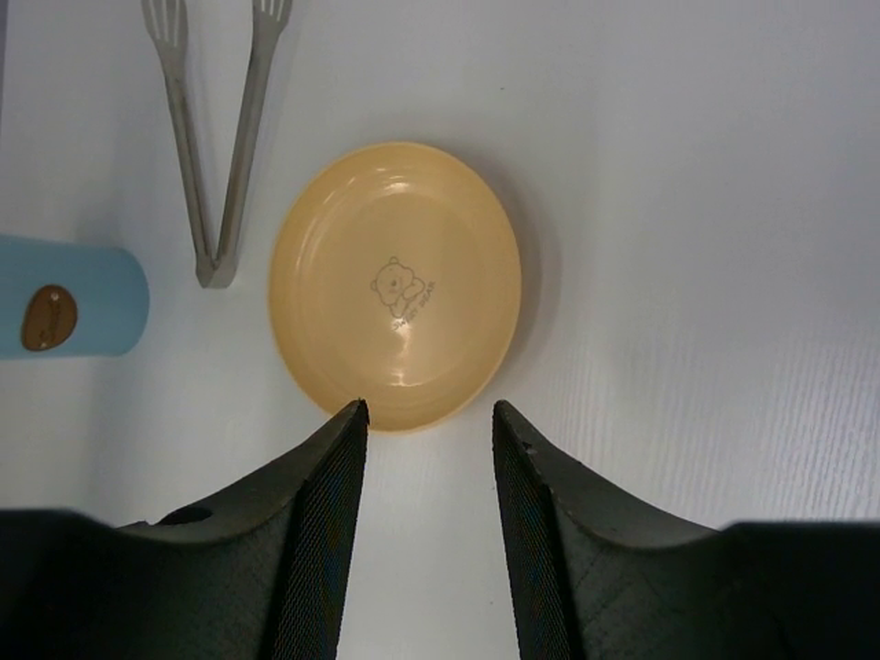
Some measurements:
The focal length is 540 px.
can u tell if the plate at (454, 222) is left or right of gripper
right

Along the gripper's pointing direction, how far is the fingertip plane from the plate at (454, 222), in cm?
roughly 21.2 centimetres

